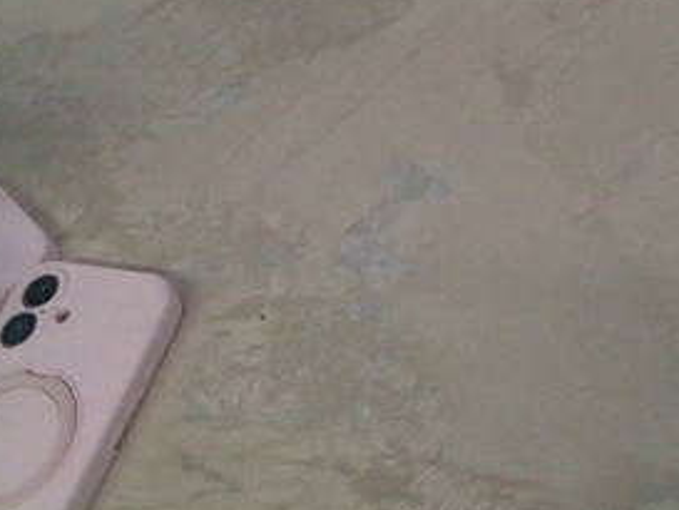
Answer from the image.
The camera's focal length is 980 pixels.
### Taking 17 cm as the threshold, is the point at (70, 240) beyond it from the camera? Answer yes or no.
yes

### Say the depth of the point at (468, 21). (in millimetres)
Maybe 422 mm.

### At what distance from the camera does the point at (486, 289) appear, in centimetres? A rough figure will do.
Roughly 34 cm from the viewpoint.

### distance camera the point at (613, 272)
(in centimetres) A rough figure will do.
The depth is 32 cm.

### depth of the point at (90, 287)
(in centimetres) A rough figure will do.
38 cm.

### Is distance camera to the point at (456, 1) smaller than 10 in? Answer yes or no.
no

